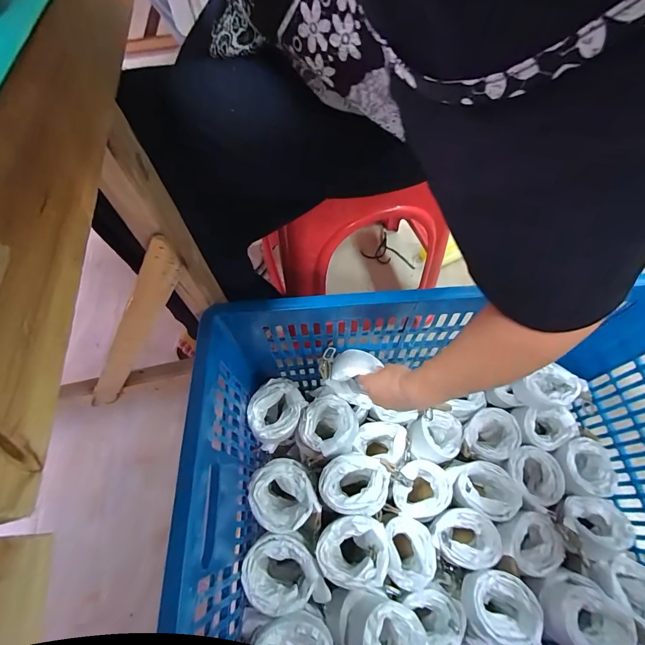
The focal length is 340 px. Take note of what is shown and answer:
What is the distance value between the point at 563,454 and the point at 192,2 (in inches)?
56.80

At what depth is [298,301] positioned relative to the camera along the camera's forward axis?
443 millimetres

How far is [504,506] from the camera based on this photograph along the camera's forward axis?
57.6cm

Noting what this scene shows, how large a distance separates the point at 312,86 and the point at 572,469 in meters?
0.716

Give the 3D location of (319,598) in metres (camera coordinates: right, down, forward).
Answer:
(-0.004, 0.377, 0.459)

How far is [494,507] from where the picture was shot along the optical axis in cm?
58.0

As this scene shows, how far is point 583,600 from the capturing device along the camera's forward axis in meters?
0.473

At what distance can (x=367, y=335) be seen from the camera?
20.27 inches

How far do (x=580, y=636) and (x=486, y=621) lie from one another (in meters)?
0.117

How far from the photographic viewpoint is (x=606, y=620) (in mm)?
482

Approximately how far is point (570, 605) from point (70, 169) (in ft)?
2.430

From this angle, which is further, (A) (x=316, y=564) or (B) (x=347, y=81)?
(A) (x=316, y=564)

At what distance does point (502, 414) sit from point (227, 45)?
724 millimetres

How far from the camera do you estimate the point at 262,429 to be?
55.3 centimetres

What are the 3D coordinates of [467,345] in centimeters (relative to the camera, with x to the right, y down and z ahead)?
(14.9, 2.4, 34.4)

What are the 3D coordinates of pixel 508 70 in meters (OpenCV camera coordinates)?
(0.063, -0.085, 0.113)

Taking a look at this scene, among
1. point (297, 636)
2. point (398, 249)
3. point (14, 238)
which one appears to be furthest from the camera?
point (398, 249)

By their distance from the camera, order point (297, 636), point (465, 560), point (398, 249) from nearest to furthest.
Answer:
point (297, 636) → point (465, 560) → point (398, 249)

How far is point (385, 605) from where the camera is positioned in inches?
17.58

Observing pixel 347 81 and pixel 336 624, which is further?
pixel 336 624

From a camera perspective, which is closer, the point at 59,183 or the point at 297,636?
the point at 59,183

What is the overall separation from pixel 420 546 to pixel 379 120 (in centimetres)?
61.9

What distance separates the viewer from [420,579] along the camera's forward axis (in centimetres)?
53.3
